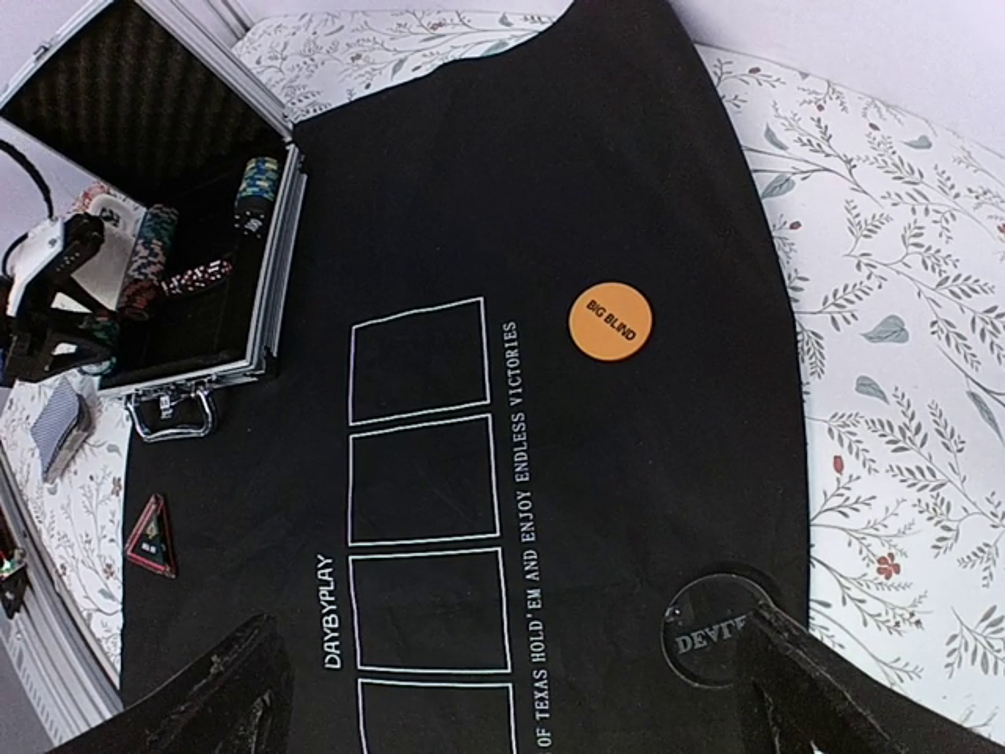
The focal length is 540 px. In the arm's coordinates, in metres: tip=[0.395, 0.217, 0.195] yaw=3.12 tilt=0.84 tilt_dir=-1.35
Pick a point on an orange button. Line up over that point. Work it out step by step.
Orange button: pixel (613, 314)
Where the gripper would land: (607, 597)
Error right in the picture ≈ 0.016 m
Error up in the picture ≈ 0.156 m
Picture right, in the arm's axes = (cos(yaw), sin(yaw)) = (cos(3.12), sin(3.12)) = (-1.000, 0.022)
Picture up, in the arm's axes = (-sin(yaw), cos(yaw)) = (-0.022, -1.000)
Move = error right × picture right + error up × picture up = 0.016 × (-1.000, 0.022) + 0.156 × (-0.022, -1.000) = (-0.019, -0.156) m
Target = tip + move = (0.395, 0.217) + (-0.019, -0.156) = (0.376, 0.061) m
Length of the move = √((-0.019)² + (-0.156)²) = 0.157 m
Lined up before the move (within 0.02 m)? 0.157 ≥ 0.02, so no
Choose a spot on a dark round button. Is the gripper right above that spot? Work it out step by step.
Dark round button: pixel (707, 613)
Where the gripper would land: (607, 597)
Error right in the picture ≈ 0.051 m
Error up in the picture ≈ -0.013 m
Picture right, in the arm's axes = (cos(yaw), sin(yaw)) = (cos(3.12), sin(3.12)) = (-1.000, 0.022)
Picture up, in the arm's axes = (-sin(yaw), cos(yaw)) = (-0.022, -1.000)
Move = error right × picture right + error up × picture up = 0.051 × (-1.000, 0.022) + (-0.013) × (-0.022, -1.000) = (-0.051, 0.014) m
Target = tip + move = (0.395, 0.217) + (-0.051, 0.014) = (0.344, 0.231) m
Length of the move = √((-0.051)² + 0.014²) = 0.053 m
Lined up (within 0.02 m)? 0.053 ≥ 0.02, so no
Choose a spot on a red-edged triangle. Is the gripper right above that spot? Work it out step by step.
Red-edged triangle: pixel (148, 549)
Where the gripper would land: (607, 597)
Error right in the picture ≈ -0.347 m
Error up in the picture ≈ 0.018 m
Picture right, in the arm's axes = (cos(yaw), sin(yaw)) = (cos(3.12), sin(3.12)) = (-1.000, 0.022)
Picture up, in the arm's axes = (-sin(yaw), cos(yaw)) = (-0.022, -1.000)
Move = error right × picture right + error up × picture up = -0.347 × (-1.000, 0.022) + 0.018 × (-0.022, -1.000) = (0.347, -0.026) m
Target = tip + move = (0.395, 0.217) + (0.347, -0.026) = (0.742, 0.191) m
Length of the move = √(0.347² + (-0.026)²) = 0.348 m
Lined up (within 0.02 m)? 0.348 ≥ 0.02, so no
